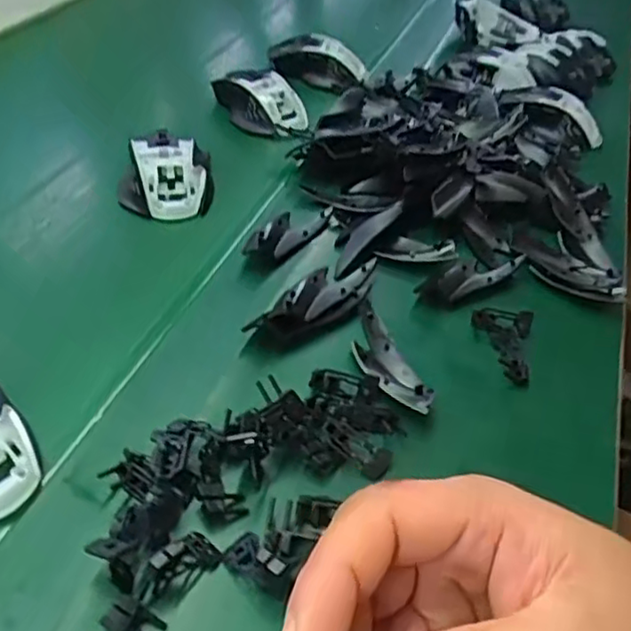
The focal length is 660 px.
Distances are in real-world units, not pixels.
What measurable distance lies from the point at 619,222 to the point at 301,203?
0.287 m

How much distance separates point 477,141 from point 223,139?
0.806ft

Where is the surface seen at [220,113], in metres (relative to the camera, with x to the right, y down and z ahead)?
(-0.093, -0.198, 0.646)

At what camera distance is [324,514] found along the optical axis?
35.6 cm

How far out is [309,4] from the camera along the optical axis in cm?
162.5

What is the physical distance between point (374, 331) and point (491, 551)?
269mm

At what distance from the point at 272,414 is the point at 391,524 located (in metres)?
0.199

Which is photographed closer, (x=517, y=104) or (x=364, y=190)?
(x=364, y=190)

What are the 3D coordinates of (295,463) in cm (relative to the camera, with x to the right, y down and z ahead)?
(-1.1, 8.5, 37.8)

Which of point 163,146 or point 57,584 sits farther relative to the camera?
point 163,146

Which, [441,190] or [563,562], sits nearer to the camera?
[563,562]

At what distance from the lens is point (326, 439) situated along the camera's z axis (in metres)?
0.383

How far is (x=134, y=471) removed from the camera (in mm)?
348

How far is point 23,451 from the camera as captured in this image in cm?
35.3

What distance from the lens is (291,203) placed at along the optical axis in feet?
1.793

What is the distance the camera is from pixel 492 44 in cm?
76.5

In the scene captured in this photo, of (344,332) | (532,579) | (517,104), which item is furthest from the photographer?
(517,104)

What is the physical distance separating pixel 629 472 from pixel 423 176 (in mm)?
559

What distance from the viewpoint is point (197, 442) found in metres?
0.375

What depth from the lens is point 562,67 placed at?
2.424 feet

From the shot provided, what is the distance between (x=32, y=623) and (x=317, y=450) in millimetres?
165

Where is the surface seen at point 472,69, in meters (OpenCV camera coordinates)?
(0.175, -0.274, 0.736)

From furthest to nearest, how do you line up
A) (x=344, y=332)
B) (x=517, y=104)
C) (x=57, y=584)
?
(x=517, y=104)
(x=344, y=332)
(x=57, y=584)
